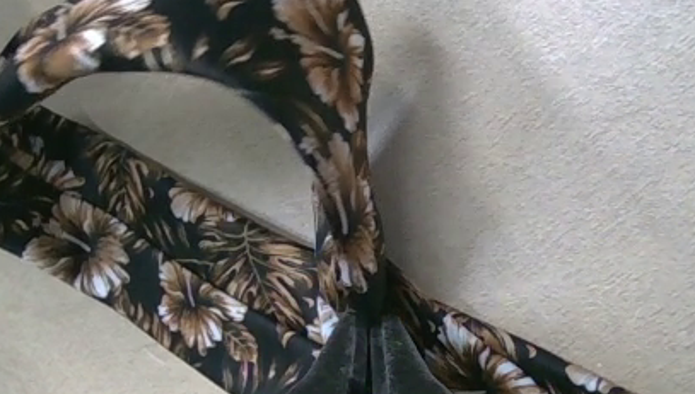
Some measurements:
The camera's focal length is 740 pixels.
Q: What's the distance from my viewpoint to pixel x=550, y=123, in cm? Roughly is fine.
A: 14
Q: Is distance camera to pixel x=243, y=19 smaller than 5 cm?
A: No.
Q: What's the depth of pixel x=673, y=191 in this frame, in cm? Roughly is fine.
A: 13
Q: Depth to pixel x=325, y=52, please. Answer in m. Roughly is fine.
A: 0.12
